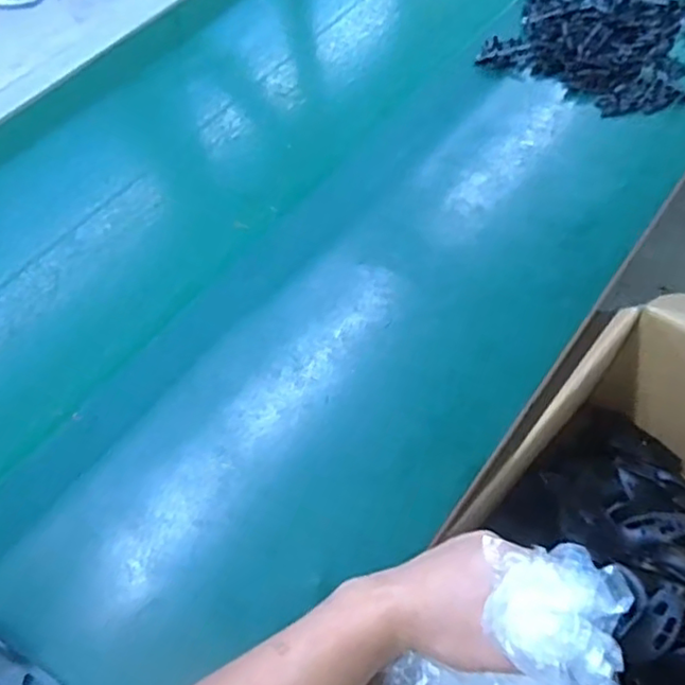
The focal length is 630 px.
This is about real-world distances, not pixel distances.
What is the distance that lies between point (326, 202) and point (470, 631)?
43.8 cm

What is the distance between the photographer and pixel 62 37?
0.842m

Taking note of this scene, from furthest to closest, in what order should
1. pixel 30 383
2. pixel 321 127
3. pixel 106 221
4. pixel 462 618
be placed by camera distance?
1. pixel 321 127
2. pixel 106 221
3. pixel 30 383
4. pixel 462 618

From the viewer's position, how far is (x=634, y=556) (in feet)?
2.239

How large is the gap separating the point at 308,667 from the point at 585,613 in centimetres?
17.0

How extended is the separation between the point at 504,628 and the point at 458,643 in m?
0.032

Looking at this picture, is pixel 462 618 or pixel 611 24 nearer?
pixel 462 618

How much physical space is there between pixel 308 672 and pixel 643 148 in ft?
2.022

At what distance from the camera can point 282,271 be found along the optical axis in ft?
2.047

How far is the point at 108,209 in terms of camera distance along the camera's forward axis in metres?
0.650

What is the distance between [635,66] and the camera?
756mm

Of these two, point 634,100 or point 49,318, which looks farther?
point 634,100

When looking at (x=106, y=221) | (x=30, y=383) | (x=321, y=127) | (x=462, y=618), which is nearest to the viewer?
(x=462, y=618)

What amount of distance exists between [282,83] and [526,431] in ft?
1.669

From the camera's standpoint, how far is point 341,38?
843 millimetres

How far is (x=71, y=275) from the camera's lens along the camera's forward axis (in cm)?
60.8

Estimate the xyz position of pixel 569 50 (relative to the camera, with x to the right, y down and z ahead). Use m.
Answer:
(0.261, -0.340, 0.766)

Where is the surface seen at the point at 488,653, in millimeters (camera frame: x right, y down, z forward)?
(88, 191, 399)

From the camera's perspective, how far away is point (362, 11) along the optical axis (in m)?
0.877

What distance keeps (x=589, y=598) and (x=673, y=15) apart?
73.9cm

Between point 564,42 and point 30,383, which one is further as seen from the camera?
point 564,42

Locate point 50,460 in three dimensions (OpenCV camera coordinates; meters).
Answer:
(-0.250, 0.101, 0.516)

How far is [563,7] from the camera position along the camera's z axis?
0.814 m
